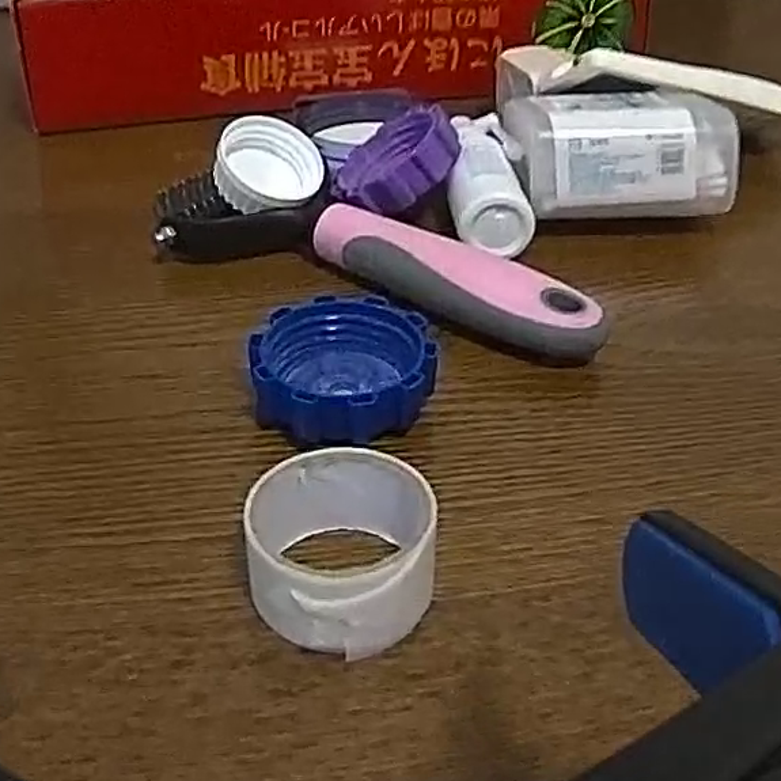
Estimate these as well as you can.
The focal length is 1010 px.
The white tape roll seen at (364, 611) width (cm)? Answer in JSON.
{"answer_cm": 4.0}
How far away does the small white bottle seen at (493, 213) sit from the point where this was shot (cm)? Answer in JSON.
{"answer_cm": 35.6}
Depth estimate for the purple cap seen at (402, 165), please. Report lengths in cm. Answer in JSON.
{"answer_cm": 37.2}
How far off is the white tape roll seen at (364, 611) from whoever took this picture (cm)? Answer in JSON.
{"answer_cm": 21.0}
